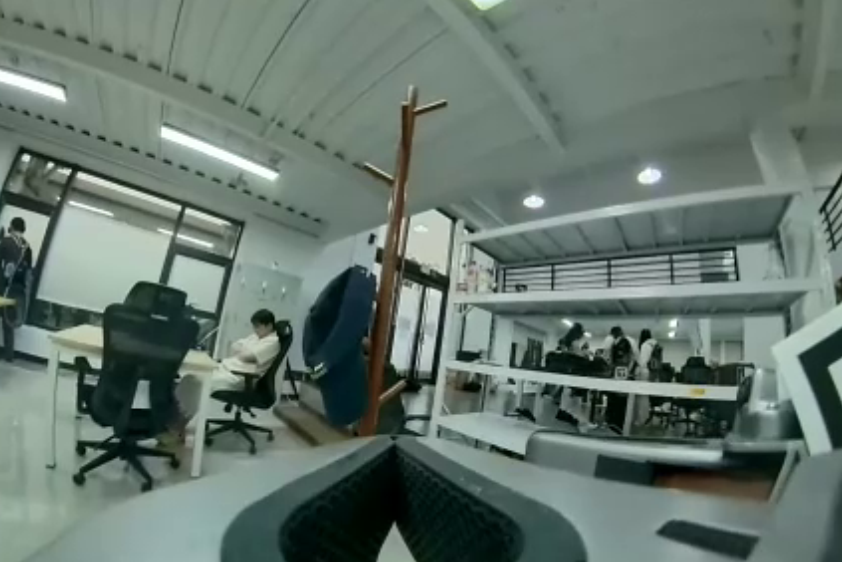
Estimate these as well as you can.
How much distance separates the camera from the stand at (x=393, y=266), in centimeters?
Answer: 62.2 centimeters
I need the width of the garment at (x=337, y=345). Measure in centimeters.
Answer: 11.7 centimeters
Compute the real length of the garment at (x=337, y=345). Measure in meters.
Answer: 0.269 meters
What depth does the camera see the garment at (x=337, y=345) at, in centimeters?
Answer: 49.9 centimeters
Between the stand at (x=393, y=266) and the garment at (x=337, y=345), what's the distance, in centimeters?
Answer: 21.4 centimeters
